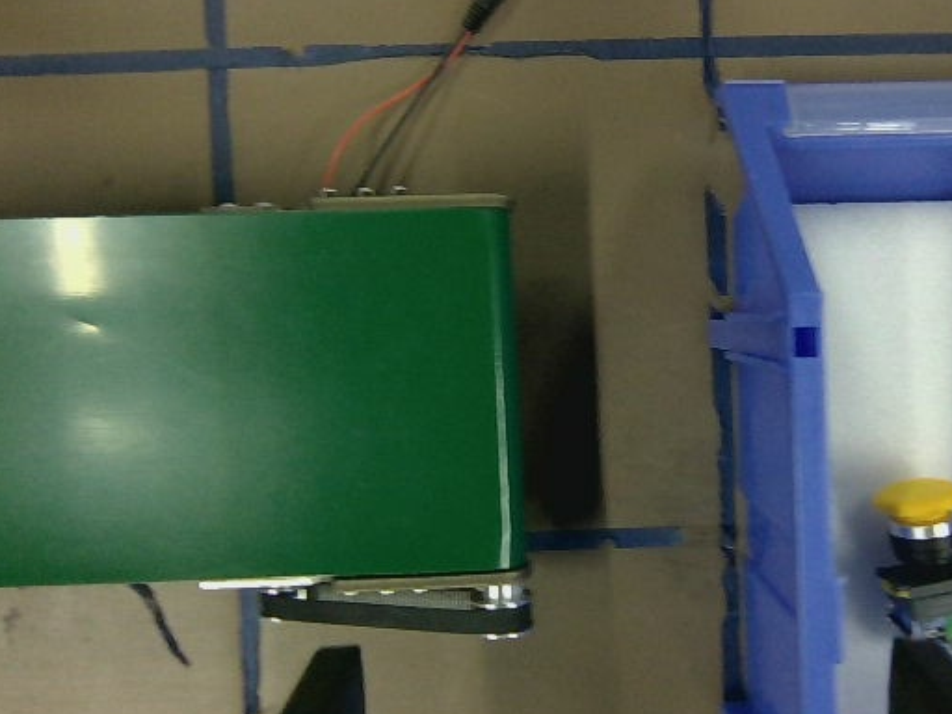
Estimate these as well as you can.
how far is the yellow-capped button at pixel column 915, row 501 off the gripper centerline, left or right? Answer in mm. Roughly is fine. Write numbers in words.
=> one hundred forty-six millimetres to the right
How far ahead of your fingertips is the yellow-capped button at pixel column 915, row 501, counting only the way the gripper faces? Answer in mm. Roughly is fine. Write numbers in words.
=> two hundred twenty-one millimetres
